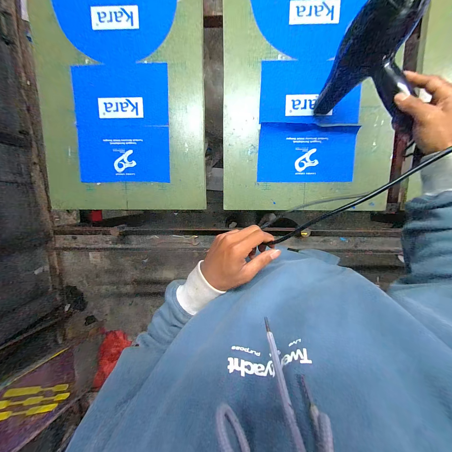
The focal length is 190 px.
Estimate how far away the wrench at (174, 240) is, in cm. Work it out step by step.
Edge pixels: (150, 240), (198, 240)
True size across the view ≈ 14.0 cm
Apparent size = 198 − 150 = 48 px
Distance = focal length × true size / apparent size = 190 × 14.0 / 48 = 55.4 cm
